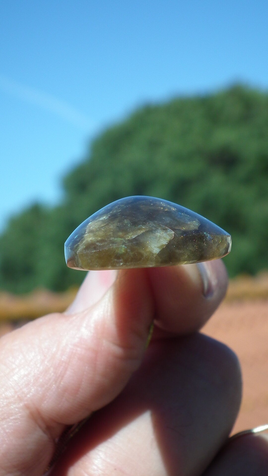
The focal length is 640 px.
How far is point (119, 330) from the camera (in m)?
0.133
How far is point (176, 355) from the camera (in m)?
0.152
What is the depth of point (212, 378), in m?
0.151
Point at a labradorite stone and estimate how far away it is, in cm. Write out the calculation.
Pixel: (143, 236)
Edge pixels: (66, 242), (229, 234)
Size in pixels = √((229 − 66)² + (242 − 234)²) = 163 px
Actual size ≈ 2.8 cm
Distance from the camera = focal length × actual size / size in pixels = 640 × 2.8 / 163 = 11.0 cm
